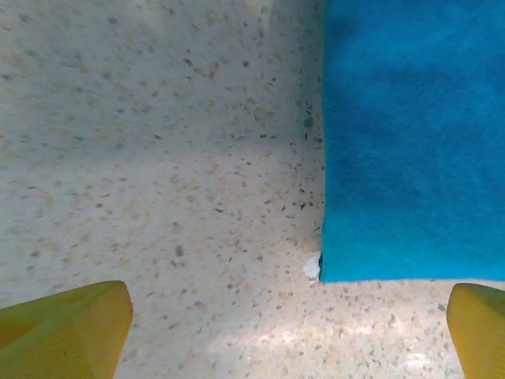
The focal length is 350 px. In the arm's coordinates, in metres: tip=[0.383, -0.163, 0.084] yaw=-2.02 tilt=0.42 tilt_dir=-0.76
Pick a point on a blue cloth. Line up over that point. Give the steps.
Blue cloth: pixel (444, 78)
Going straight down, the gripper lands at: (267, 236)
Error right in the picture ≈ 0.071 m
Error up in the picture ≈ 0.070 m
Picture right, in the arm's axes = (cos(yaw), sin(yaw)) = (cos(-2.02), sin(-2.02)) = (-0.434, -0.901)
Picture up, in the arm's axes = (-sin(yaw), cos(yaw)) = (0.901, -0.434)
Move = error right × picture right + error up × picture up = 0.071 × (-0.434, -0.901) + 0.070 × (0.901, -0.434) = (0.032, -0.094) m
Target = tip + move = (0.383, -0.163) + (0.032, -0.094) = (0.415, -0.257) m
Distance to move = √(0.032² + (-0.094)²) = 0.099 m
Lined up already (within 0.02 m)? 0.099 ≥ 0.02, so no
